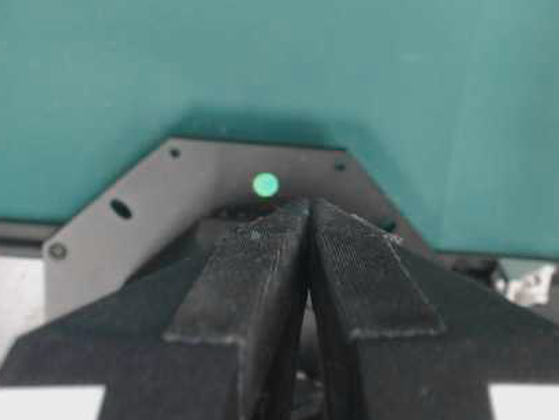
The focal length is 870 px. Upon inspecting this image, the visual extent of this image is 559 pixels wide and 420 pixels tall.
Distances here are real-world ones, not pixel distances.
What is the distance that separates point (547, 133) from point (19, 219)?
277 millimetres

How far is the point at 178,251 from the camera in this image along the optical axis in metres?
0.439

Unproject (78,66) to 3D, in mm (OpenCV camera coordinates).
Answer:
(-99, -70, 427)

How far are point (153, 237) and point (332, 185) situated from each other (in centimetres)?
9.6

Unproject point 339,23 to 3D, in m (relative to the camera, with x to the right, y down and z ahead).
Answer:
(0.029, -0.090, 0.418)

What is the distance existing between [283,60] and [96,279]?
0.151 m

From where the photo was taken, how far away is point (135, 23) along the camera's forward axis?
1.374ft

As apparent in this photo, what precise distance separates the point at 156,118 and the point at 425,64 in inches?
5.38

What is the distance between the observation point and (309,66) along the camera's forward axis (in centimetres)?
42.6

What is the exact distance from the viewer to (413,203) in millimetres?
454

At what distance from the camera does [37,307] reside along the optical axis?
48.3cm

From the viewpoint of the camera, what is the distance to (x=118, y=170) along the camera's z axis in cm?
44.9

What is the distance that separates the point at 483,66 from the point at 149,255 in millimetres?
195

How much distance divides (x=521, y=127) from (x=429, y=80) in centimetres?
5.4

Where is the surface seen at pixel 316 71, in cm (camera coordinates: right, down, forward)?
(1.8, -6.8, 42.8)

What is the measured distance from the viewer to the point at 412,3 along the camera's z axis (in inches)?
16.30

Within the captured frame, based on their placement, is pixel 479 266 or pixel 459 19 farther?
pixel 479 266

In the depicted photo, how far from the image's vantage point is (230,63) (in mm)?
426

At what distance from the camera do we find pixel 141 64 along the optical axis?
0.427 meters
